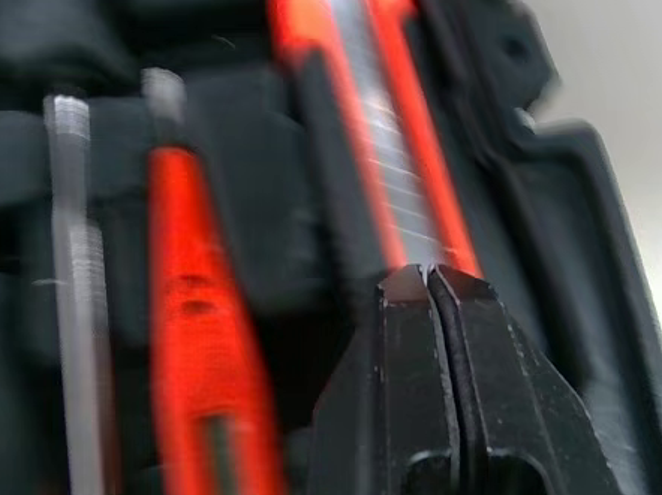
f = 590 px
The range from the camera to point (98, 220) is 12 cm.
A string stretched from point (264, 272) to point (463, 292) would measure 4 cm.
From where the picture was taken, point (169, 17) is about 13 cm away.
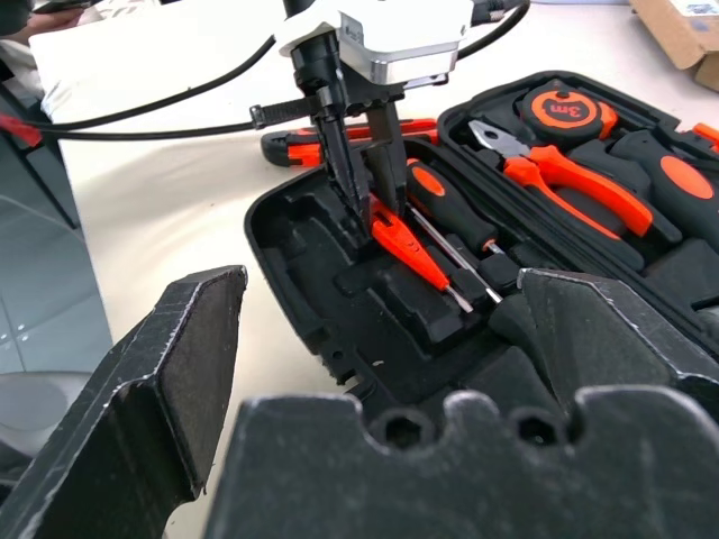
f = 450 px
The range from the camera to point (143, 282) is 27 cm.
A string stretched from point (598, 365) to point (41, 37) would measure 65 cm.
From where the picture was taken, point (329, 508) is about 4 cm away.
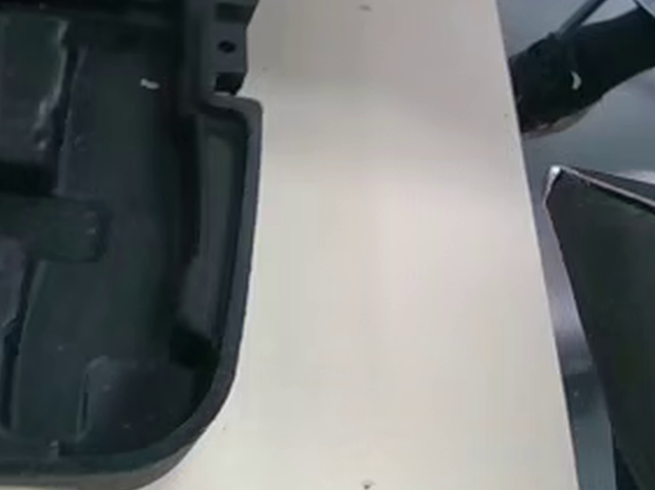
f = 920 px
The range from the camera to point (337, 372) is 23 cm.
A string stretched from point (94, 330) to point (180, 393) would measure 3 cm.
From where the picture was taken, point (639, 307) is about 9 cm away.
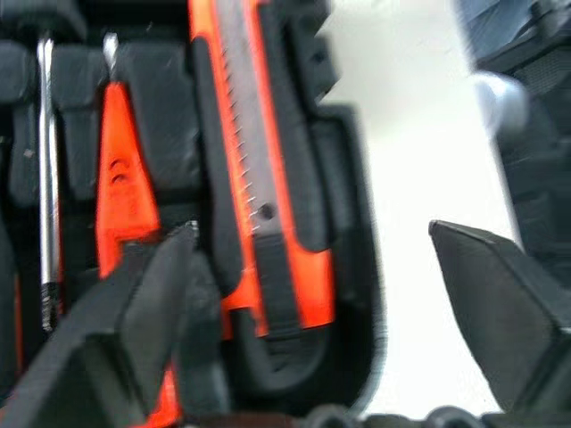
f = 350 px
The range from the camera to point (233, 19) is 12 cm.
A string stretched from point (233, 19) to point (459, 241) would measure 10 cm.
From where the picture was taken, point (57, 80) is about 11 cm away.
